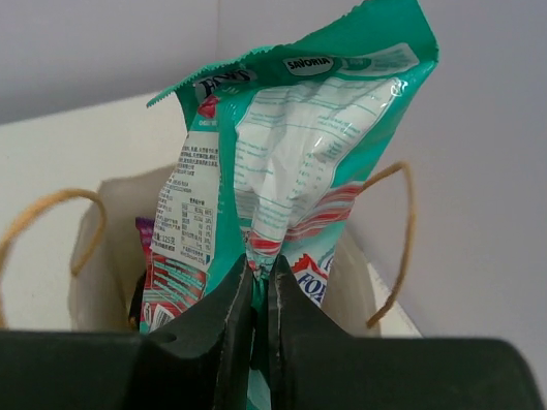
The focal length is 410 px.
Let me know the depth of the surface at (51,170).
Answer:
58.9 cm
how far between the surface at (388,120) and the surface at (236,124)
Answer:
5.1 cm
What distance is the surface at (519,212) from the camera at?
Answer:
35.1 cm
